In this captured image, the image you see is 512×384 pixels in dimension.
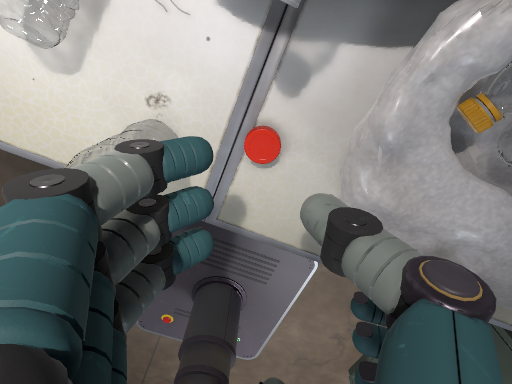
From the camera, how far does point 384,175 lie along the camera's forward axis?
27.5 centimetres

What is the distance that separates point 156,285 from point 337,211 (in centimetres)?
12.1

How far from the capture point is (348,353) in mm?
1585

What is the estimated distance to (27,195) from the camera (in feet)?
0.318

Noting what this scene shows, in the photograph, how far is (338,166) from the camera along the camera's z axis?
325mm

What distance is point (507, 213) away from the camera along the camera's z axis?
0.279 metres

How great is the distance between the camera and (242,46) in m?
0.272

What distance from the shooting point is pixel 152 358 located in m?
1.690

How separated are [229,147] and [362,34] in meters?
0.173

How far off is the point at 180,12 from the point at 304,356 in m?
1.796

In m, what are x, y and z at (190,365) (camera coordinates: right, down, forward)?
(-0.173, 0.459, 0.735)

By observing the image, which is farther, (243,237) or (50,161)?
(243,237)

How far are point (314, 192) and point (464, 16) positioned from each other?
0.206 m

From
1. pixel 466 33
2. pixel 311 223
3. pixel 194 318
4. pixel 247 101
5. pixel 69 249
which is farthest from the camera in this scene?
pixel 194 318

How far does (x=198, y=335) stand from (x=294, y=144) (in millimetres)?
703

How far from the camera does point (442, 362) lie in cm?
8.6

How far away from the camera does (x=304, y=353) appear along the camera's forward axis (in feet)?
5.259

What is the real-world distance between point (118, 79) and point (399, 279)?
0.310 metres

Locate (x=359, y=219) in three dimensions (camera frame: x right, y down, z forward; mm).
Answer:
(61, 16, 164)

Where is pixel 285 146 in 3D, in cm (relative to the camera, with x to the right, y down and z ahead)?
(3.4, -5.2, 31.6)

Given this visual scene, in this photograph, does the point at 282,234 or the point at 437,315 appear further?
the point at 282,234

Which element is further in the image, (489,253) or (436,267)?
(489,253)

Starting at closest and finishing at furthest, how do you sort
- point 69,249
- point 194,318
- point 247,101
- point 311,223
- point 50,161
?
1. point 69,249
2. point 311,223
3. point 247,101
4. point 50,161
5. point 194,318
